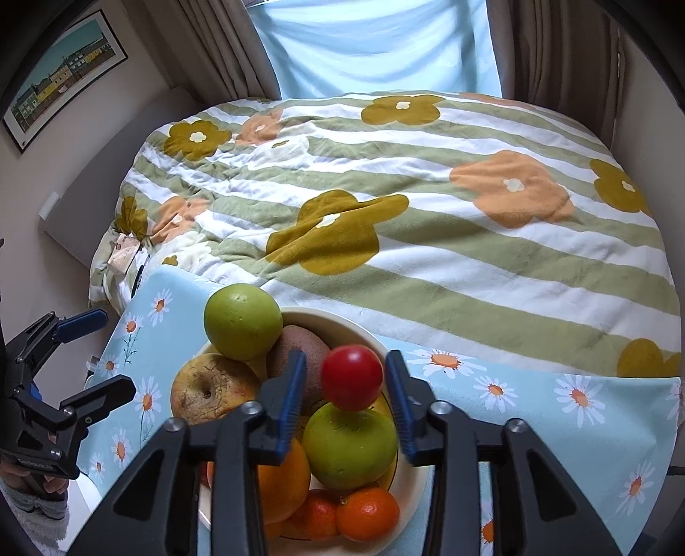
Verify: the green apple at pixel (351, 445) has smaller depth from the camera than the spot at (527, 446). No
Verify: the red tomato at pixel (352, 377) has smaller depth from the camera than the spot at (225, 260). Yes
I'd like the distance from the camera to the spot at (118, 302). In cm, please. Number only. 70.2
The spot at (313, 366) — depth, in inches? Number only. 6.2
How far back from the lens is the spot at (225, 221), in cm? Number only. 66.3
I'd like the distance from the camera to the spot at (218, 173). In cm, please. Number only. 81.2
